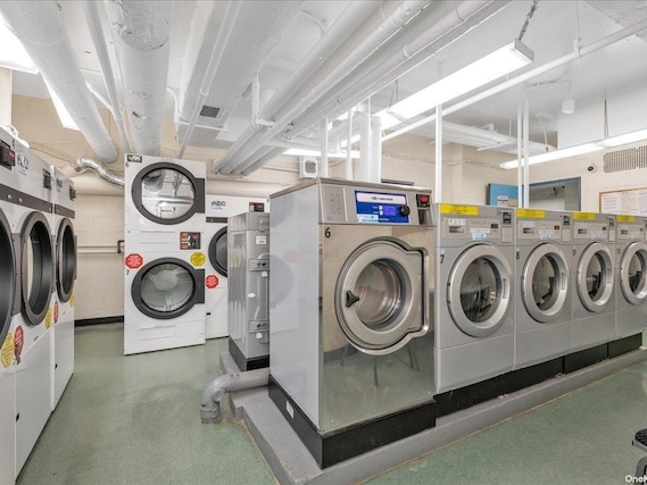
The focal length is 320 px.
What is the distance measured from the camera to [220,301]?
428 cm

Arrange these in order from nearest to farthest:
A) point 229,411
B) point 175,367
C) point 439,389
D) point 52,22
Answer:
point 52,22, point 439,389, point 229,411, point 175,367

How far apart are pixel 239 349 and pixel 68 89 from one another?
2418 mm

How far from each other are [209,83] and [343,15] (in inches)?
45.4

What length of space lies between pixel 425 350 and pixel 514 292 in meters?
0.98

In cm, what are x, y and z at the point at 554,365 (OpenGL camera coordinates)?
(196, -104, -271)

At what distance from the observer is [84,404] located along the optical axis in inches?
98.9

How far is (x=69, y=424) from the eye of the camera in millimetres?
2254

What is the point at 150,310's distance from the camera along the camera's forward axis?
3.66m

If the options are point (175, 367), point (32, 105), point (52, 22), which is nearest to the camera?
point (52, 22)

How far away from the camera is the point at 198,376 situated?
3.06 m

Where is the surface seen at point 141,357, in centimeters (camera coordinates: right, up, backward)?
(-201, -127, -355)

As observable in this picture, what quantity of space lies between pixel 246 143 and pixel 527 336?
3.28 m

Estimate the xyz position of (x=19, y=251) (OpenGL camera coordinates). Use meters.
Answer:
(-1.57, -0.05, -1.66)

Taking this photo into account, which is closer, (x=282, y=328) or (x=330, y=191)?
(x=330, y=191)

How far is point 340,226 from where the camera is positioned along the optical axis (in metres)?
1.69

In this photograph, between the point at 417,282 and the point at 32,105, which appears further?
the point at 32,105

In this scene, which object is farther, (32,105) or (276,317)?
(32,105)

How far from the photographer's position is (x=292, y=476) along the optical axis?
5.24 feet

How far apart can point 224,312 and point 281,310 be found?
2492 mm

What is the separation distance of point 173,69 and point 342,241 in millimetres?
3005

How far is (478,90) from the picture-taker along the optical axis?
13.5 ft

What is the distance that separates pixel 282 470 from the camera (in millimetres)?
1674
